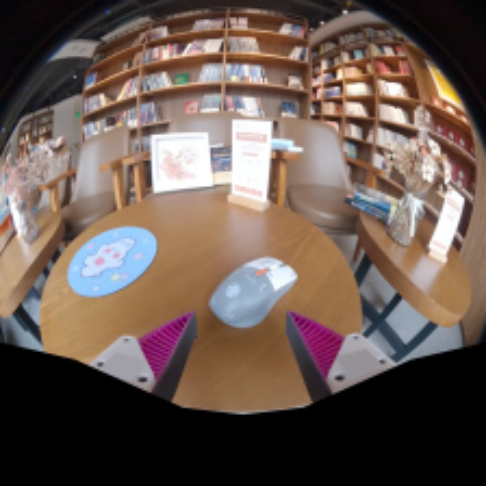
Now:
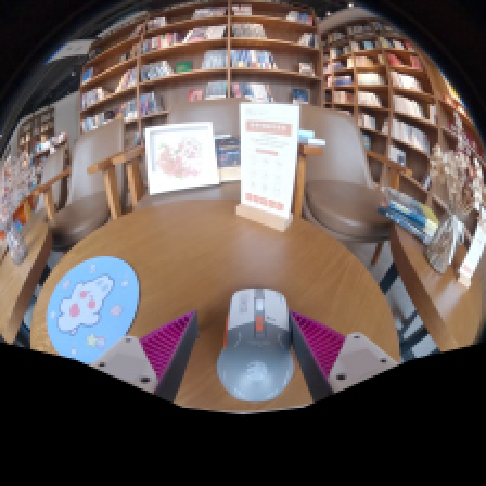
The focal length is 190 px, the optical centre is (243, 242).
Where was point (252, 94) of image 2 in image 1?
[244, 107]
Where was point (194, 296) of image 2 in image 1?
[197, 245]
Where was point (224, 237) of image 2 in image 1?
[219, 214]
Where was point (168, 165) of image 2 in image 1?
[169, 169]
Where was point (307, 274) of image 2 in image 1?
[277, 235]
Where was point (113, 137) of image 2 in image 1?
[120, 142]
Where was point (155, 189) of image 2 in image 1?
[158, 188]
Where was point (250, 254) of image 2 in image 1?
[237, 223]
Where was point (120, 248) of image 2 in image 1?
[138, 222]
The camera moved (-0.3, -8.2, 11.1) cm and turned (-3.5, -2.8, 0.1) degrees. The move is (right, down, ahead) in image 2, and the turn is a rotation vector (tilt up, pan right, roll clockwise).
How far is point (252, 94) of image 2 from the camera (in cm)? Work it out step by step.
In image 1: (244, 107)
Lens distortion: too large to triangulate
Estimated depth ≈ 129.4 cm
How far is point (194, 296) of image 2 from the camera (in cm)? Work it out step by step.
In image 1: (197, 245)
Lens distortion: small
With the camera's turn undone = (197, 245) rotated by (3.5, 2.8, -0.1) degrees = (207, 233)
Disparity in y = 233 - 296 = -63 px
Pixels from centre = 233 - 242 = -9 px
Depth = (focal length × move down - pixels from centre × move ahead) / disparity = (190 × (-8.2) - (-9) × 11.1) / (-63) = (-1558 - (-99.9)) / (-63) = -1458.1 / (-63) = 23.1 cm
